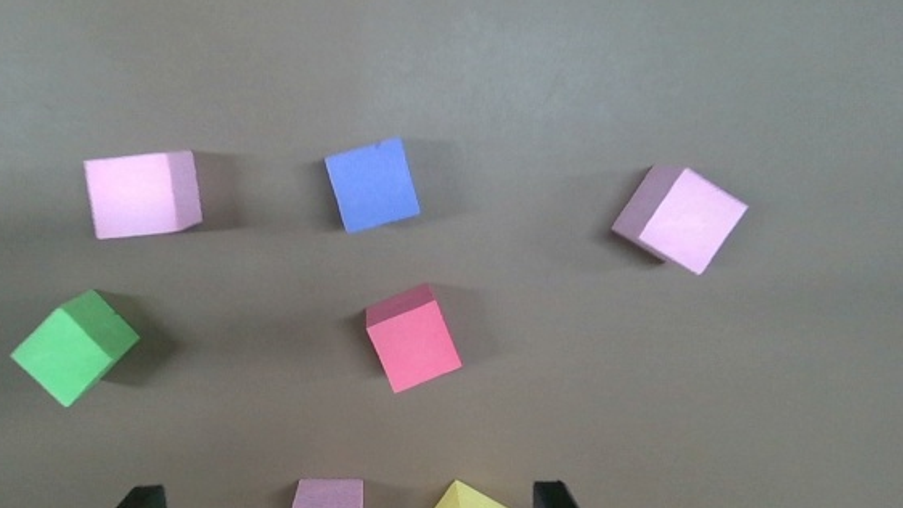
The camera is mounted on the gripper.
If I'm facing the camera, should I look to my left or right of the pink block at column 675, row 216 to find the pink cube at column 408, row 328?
right

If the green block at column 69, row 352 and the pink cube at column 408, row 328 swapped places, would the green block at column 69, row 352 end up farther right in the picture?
yes

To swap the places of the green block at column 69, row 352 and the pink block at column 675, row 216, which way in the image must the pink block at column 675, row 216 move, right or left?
left

